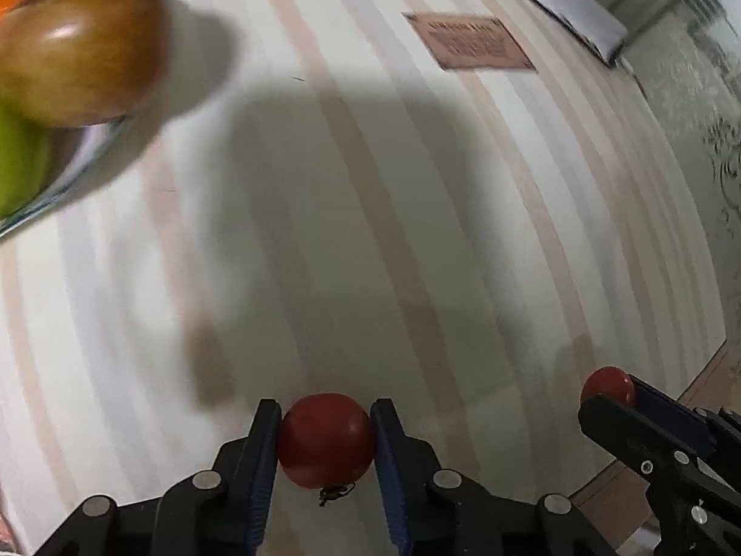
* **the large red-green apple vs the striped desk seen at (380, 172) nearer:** The large red-green apple.
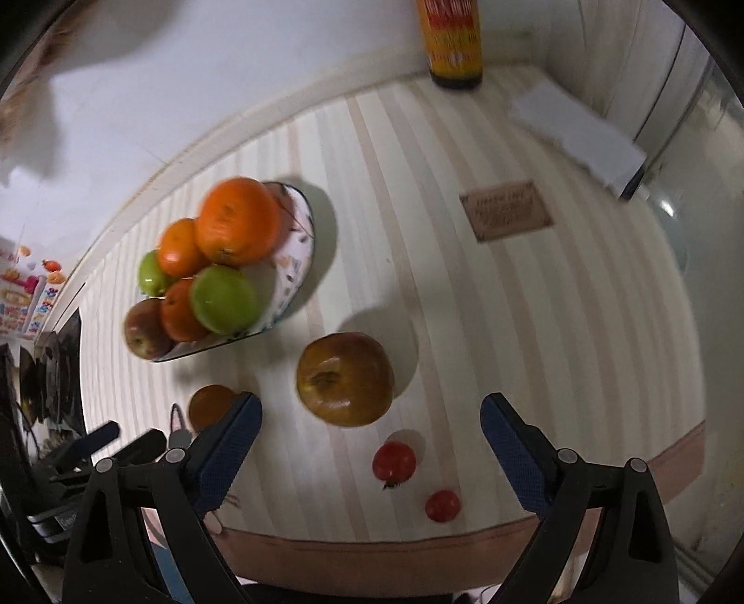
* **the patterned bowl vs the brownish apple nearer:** The brownish apple.
